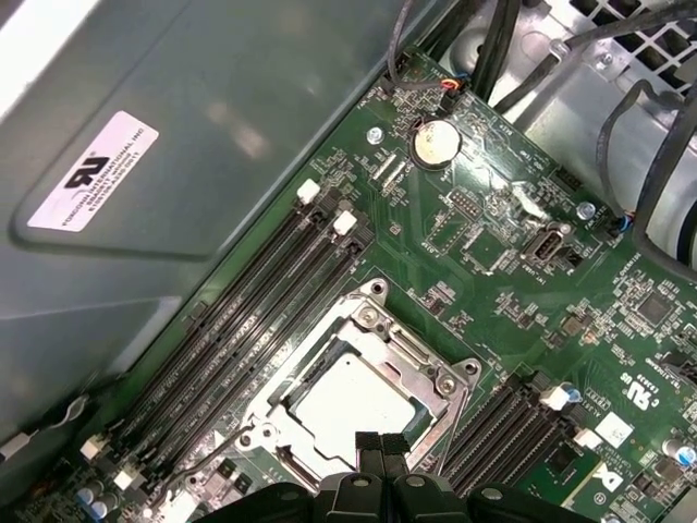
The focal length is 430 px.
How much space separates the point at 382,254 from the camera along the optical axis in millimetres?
198

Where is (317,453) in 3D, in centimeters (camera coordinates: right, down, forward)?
(-1.3, 8.3, 19.2)

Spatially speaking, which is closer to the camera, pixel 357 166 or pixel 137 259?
pixel 137 259

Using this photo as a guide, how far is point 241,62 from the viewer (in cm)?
10.6

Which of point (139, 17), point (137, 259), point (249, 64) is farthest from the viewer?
point (137, 259)

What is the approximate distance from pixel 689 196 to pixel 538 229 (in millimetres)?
79

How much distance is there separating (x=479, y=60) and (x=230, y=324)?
172 mm

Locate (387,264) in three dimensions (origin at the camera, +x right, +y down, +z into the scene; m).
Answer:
(0.018, -0.002, 0.198)

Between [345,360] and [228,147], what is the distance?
10.4 centimetres

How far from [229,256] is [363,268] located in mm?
63

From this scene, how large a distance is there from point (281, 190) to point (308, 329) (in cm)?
6.6

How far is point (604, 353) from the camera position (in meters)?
0.193

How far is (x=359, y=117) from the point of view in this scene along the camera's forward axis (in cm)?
19.9

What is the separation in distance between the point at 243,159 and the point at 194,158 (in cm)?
3.0

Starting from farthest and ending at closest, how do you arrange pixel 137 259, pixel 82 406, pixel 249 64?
pixel 82 406, pixel 137 259, pixel 249 64

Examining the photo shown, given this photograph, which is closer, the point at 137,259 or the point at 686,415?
the point at 137,259

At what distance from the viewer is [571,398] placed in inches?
7.27

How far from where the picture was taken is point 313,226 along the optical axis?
0.194m

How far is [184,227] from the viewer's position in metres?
0.147

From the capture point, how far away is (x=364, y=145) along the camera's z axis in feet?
0.651

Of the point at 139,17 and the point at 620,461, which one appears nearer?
the point at 139,17

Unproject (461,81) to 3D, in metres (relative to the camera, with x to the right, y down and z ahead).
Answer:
(0.047, -0.077, 0.178)

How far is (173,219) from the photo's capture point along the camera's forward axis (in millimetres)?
136
